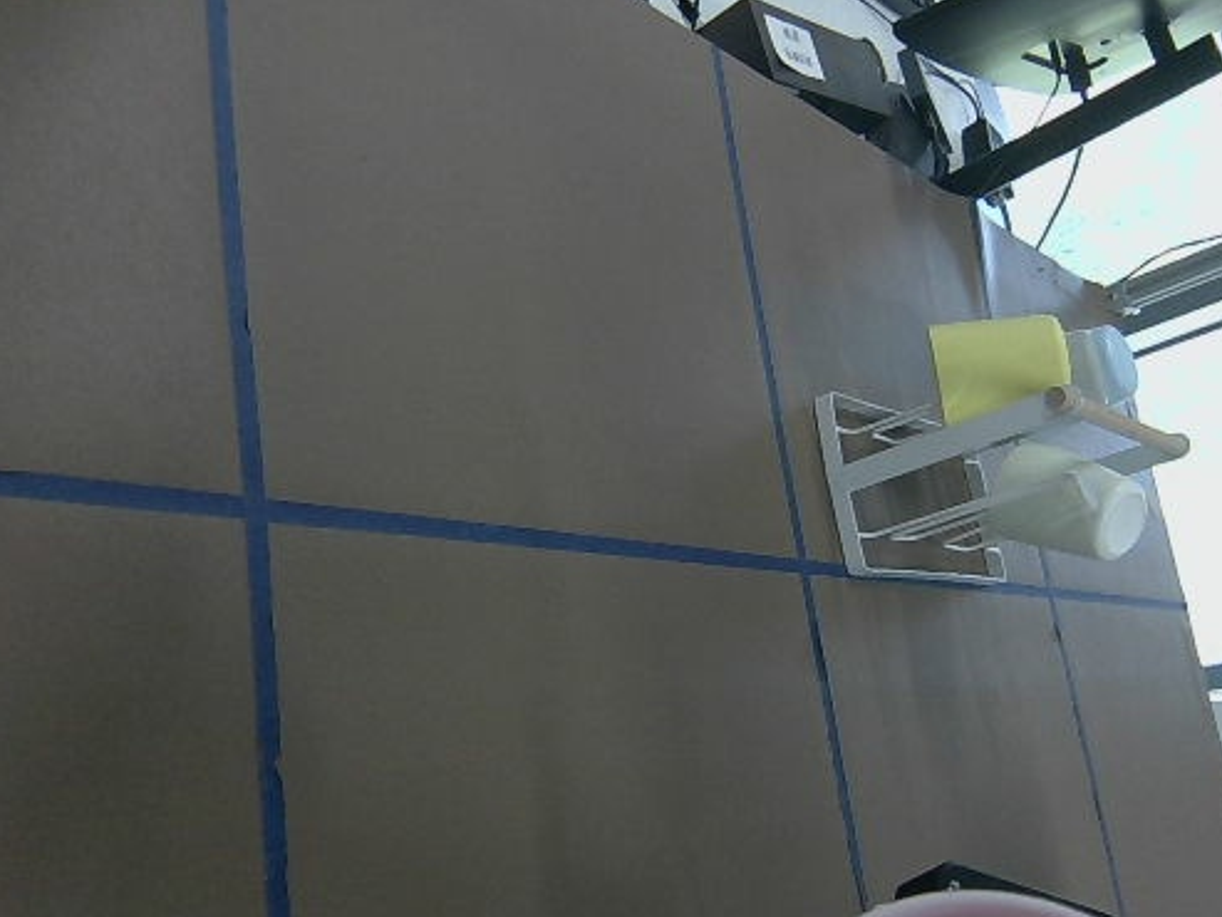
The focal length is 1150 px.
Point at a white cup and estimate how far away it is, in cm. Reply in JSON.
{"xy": [1081, 506], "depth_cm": 75.6}
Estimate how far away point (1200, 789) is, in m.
1.23
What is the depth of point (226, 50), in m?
0.51
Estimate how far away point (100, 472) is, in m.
0.42
